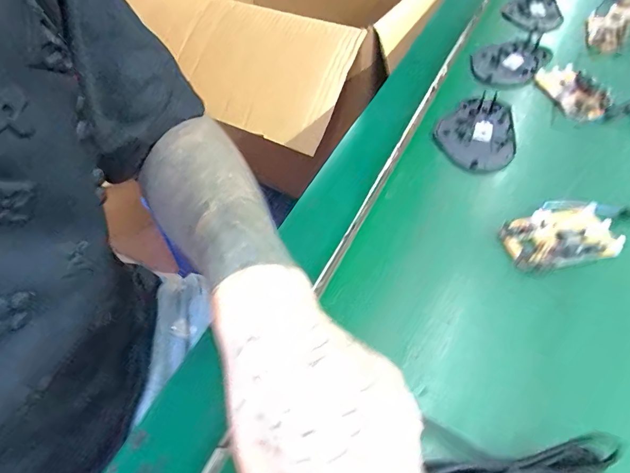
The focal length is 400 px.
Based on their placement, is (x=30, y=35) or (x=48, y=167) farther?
(x=48, y=167)

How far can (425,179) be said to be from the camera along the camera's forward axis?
0.413 metres

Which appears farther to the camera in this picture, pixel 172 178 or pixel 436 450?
pixel 172 178

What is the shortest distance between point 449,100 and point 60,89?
0.365 m

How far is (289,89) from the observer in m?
0.592

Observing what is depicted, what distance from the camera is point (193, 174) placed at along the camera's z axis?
265 millimetres

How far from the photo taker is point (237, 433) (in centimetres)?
16.9

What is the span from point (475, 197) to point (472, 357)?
19.1cm

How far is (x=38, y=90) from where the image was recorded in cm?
19.3

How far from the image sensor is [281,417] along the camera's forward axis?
160 millimetres

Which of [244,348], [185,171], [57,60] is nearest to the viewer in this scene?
[244,348]

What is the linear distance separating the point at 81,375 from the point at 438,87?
0.446 metres

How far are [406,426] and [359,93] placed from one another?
0.498m

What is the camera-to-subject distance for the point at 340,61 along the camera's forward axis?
0.521 m

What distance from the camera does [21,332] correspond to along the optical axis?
217mm

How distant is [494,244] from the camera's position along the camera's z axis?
408 millimetres

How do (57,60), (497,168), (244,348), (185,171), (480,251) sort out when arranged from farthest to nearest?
(480,251) > (497,168) > (185,171) > (57,60) > (244,348)

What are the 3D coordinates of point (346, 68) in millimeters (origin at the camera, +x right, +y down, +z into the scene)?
(41, -221, 523)

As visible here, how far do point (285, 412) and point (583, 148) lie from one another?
1.308 feet

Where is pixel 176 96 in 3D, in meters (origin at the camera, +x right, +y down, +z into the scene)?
(-0.103, -0.103, 0.295)

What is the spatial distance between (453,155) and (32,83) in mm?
324

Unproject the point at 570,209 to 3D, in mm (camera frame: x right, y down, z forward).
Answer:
(207, -22, 323)

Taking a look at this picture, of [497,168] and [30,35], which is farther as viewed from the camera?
[497,168]
